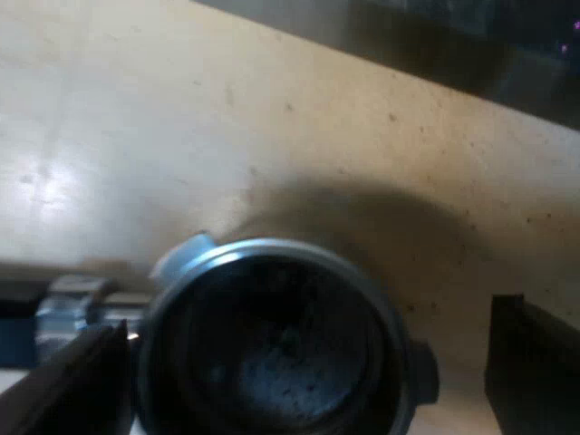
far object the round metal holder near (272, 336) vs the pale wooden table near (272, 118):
The pale wooden table
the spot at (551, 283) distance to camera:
5.7 in
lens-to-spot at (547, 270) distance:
5.7 in
